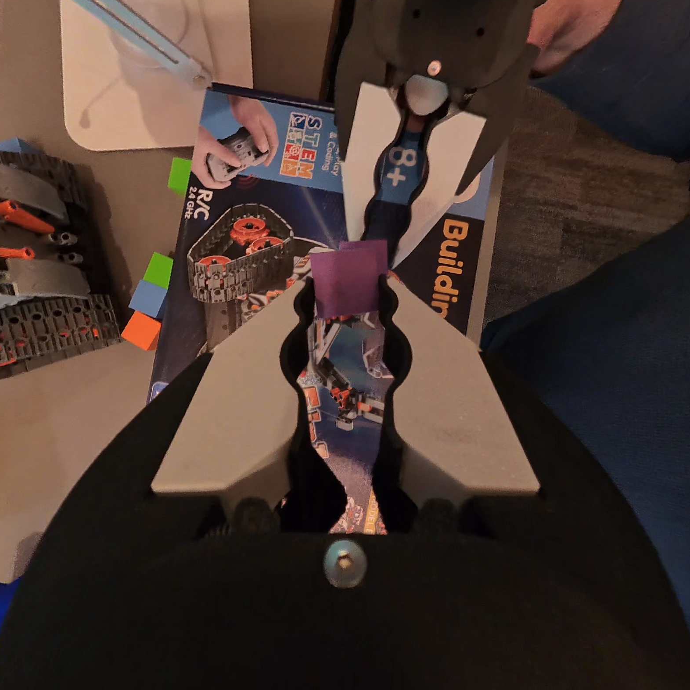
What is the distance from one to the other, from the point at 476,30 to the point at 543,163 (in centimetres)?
155.0

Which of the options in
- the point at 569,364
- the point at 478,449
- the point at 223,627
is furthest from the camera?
the point at 569,364

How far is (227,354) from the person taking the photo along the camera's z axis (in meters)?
0.094

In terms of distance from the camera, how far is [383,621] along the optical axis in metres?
0.047

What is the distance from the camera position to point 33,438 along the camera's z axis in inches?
12.56

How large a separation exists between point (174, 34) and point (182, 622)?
41.6cm

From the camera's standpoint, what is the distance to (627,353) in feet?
0.719

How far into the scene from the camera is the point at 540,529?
0.193ft

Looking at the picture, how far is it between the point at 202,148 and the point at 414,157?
0.515 feet

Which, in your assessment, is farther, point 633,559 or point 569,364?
point 569,364

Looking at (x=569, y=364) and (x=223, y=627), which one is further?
(x=569, y=364)

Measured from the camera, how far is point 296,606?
4.8 centimetres

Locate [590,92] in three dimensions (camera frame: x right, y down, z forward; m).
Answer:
(0.179, -0.185, 0.241)

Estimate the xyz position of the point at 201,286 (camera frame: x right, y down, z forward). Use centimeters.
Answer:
(-10.3, -4.4, 25.4)

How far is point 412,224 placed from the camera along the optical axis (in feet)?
0.691

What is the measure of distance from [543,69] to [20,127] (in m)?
0.442

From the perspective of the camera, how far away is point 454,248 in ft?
0.847

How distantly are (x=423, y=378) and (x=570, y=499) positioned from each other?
0.118ft

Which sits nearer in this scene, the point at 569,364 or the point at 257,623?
the point at 257,623

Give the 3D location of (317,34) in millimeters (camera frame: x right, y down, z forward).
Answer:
(-25, -288, 304)

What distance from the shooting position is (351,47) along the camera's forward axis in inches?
6.43

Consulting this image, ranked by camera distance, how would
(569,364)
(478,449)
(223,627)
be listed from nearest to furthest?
1. (223,627)
2. (478,449)
3. (569,364)
